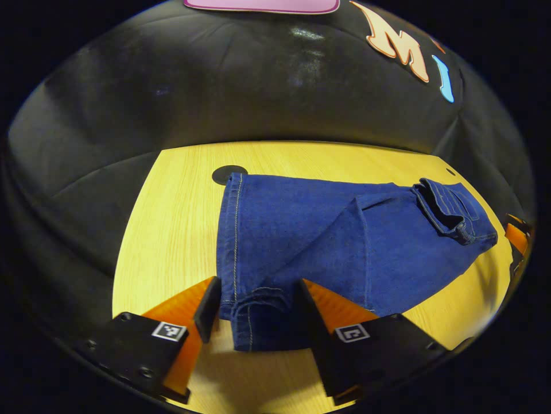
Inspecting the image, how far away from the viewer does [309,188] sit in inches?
9.56

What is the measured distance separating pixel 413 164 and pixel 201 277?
605 millimetres

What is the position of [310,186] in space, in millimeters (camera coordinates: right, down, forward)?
(48, -32, 246)

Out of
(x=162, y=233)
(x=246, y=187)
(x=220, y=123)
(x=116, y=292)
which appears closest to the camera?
(x=116, y=292)

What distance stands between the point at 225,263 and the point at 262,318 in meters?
0.063

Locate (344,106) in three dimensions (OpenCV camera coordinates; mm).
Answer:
(156, -250, 330)

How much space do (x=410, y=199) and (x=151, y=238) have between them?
0.371 metres

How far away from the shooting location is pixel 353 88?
289 millimetres

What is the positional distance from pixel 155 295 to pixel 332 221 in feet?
0.650

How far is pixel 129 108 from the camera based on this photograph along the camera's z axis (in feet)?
0.657

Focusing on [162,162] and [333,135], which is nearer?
[162,162]

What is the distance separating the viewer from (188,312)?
7.3 cm

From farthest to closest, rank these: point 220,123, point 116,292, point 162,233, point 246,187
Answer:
point 220,123
point 246,187
point 162,233
point 116,292

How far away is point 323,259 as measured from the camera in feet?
0.524

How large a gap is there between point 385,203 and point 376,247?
9.4cm

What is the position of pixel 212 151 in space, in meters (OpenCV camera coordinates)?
(-0.116, -0.118, 0.312)

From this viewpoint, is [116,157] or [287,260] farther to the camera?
[116,157]

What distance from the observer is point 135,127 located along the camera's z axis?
237 millimetres

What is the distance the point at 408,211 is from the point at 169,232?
1.066 ft

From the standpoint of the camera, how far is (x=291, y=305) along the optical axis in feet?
0.400

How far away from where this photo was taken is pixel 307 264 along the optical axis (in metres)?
0.154

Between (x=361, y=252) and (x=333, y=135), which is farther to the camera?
(x=333, y=135)

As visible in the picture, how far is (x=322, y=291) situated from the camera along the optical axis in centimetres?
10.9
